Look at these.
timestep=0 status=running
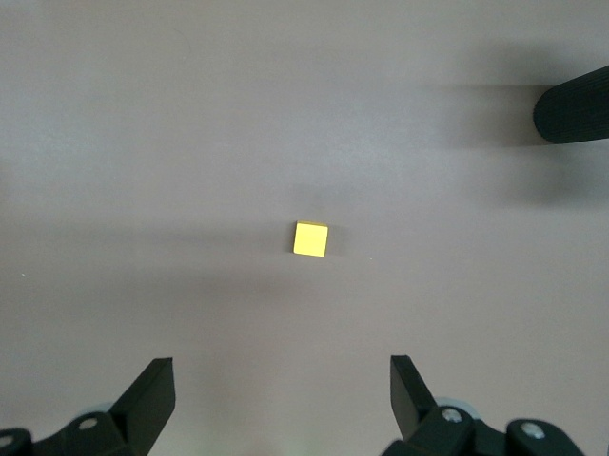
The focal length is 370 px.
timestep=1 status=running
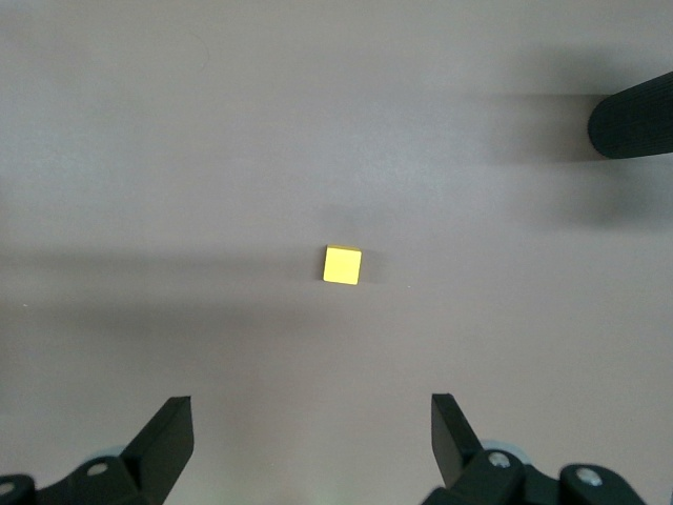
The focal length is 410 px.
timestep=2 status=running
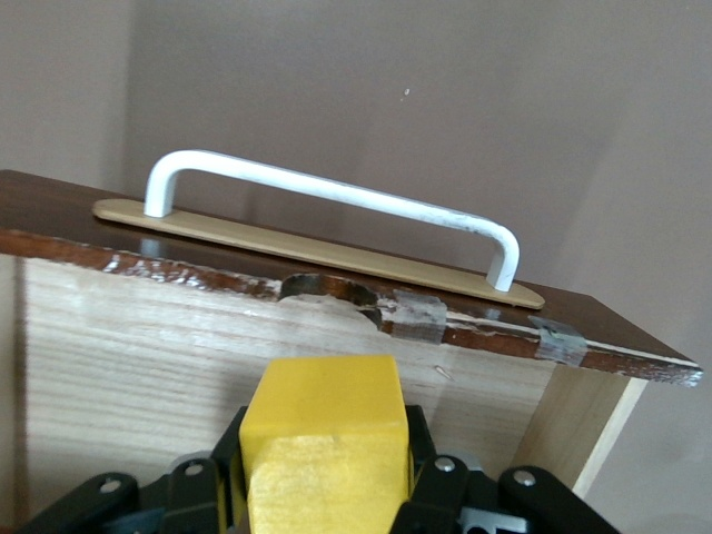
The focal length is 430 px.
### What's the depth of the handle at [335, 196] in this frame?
17.9 centimeters

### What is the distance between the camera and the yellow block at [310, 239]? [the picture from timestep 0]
59.0 centimeters

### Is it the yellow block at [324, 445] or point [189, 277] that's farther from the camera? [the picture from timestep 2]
point [189, 277]

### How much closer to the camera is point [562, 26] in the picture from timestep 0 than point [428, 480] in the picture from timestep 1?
10.6 centimeters

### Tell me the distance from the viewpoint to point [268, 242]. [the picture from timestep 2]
17.7 centimeters

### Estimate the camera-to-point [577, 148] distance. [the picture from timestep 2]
33.4 centimeters

